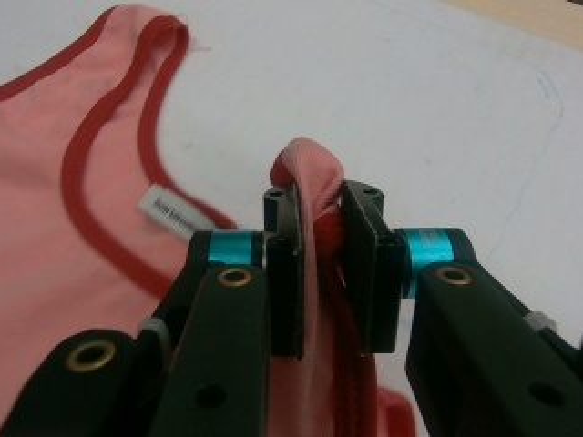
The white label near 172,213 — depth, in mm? 184
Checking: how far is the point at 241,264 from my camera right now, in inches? 3.0
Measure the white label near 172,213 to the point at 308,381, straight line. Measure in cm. 11.7
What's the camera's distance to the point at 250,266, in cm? 7.5
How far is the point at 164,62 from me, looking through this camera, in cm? 23.2
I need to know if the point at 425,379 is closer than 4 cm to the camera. no
